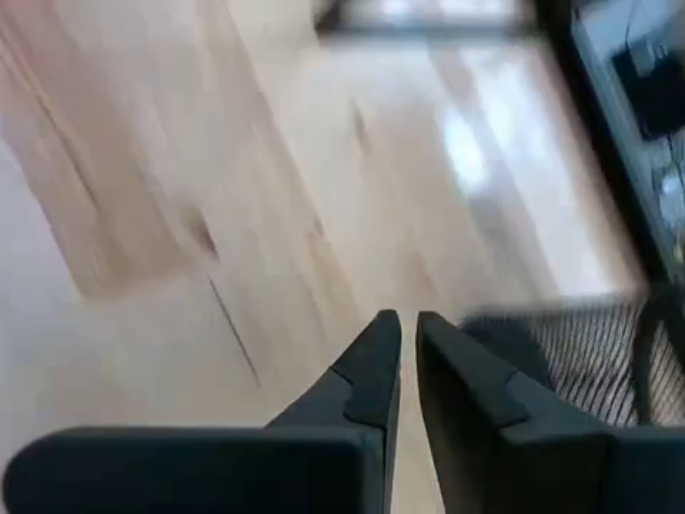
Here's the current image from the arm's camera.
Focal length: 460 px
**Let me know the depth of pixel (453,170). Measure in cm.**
25 cm

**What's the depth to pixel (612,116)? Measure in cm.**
33 cm

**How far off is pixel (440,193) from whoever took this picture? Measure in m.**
0.24 m

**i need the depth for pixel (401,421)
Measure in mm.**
204 mm

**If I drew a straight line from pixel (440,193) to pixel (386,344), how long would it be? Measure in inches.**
7 in

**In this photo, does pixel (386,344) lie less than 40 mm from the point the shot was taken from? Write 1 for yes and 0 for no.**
0

